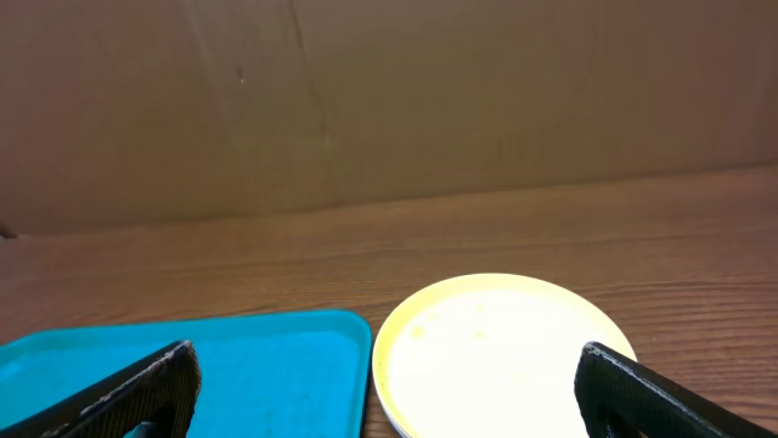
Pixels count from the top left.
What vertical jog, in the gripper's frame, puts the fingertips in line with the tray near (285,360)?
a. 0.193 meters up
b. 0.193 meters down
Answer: b.
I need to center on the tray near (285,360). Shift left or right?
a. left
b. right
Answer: a.
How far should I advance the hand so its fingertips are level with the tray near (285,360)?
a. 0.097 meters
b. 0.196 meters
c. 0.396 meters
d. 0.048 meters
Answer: b.
